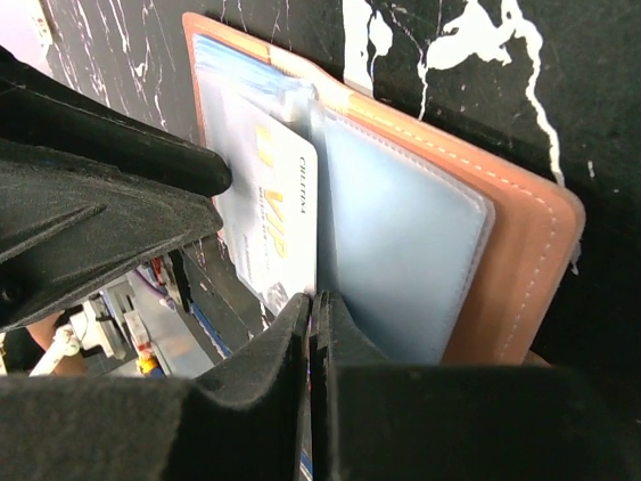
Prompt: Give an estimate of the distance between the spot at column 289, row 314 and the spot at column 523, row 217.
[A] 6.5 centimetres
[B] 12.8 centimetres
Response: A

Prompt: Identify whichever of the spot at column 374, row 263 and the spot at column 523, row 217 lies farther from the camera.
[A] the spot at column 523, row 217
[B] the spot at column 374, row 263
Response: B

Prompt: Quick one: depth of the spot at column 485, row 115?
[A] 3.9 centimetres
[B] 1.8 centimetres
[C] 8.5 centimetres
Response: C

Prompt: Which one is more in the foreground, the spot at column 190, row 344 or the spot at column 366, row 87?
[A] the spot at column 190, row 344
[B] the spot at column 366, row 87
Response: B

Prompt: Which one's further back, the spot at column 289, row 314 or the spot at column 450, row 180?
[A] the spot at column 289, row 314
[B] the spot at column 450, row 180
Response: A

Prompt: Not the pixel distance, the real one: how far is the spot at column 366, row 87 from the spot at column 485, row 115?
[A] 1.1 centimetres
[B] 6.2 centimetres
[C] 3.5 centimetres
[D] 1.9 centimetres
Response: C

